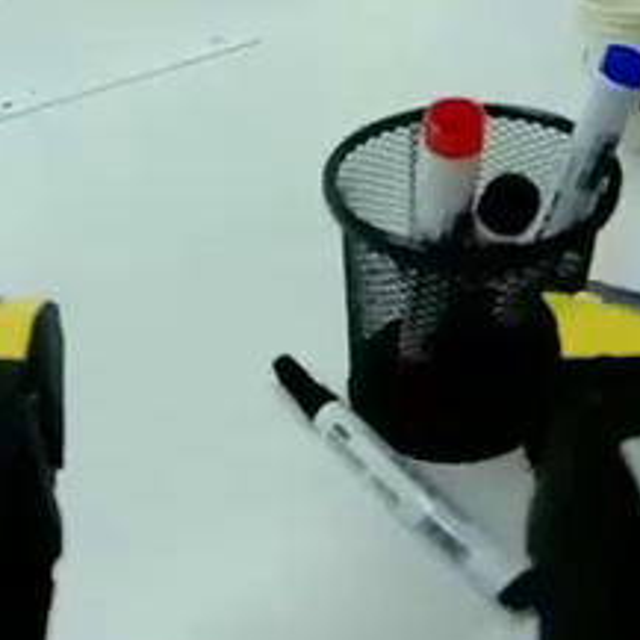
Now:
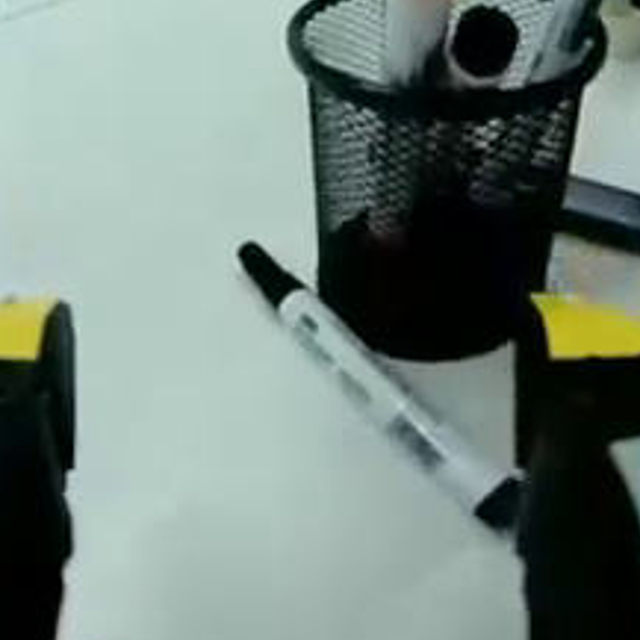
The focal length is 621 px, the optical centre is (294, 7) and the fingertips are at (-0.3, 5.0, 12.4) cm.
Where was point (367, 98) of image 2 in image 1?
[398, 252]
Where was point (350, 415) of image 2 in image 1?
[381, 515]
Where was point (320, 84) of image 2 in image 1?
[353, 233]
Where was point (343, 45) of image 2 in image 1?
[375, 196]
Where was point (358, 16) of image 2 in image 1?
[388, 163]
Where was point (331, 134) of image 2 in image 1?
[365, 274]
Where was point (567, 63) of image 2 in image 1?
[584, 206]
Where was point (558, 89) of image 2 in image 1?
[574, 236]
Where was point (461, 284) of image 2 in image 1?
[485, 394]
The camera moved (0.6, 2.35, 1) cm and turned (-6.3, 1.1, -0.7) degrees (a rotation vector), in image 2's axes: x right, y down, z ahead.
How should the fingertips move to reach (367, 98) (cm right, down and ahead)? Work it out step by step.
In image 1: (398, 252)
Lens distortion: too large to triangulate
Depth by eye ≈ 13.7 cm
Right of the camera = (x - centre x) · depth / focal length = (367 - 294) · 13.7 / 621 = 1.6 cm
Down from the camera = (y - centre y) · depth / focal length = (98 - 7) · 13.7 / 621 = 2.0 cm
From the fingertips = (right, down, depth) - fingertips = (1.6, 2.0, 13.7) - (-0.3, 5.0, 12.4) = (1.9, -3.0, 1.3) cm
Between the fingers? no
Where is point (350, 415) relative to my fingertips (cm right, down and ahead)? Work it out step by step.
In image 1: (381, 515)
Lens distortion: too large to triangulate
Depth by eye ≈ 15.1 cm
Right of the camera ≈ 1.6 cm
Down from the camera ≈ 11.8 cm
From the fingertips = (right, down, depth) - fingertips = (1.6, 11.8, 15.1) - (-0.3, 5.0, 12.4) = (1.9, 6.8, 2.7) cm
Between the fingers? no
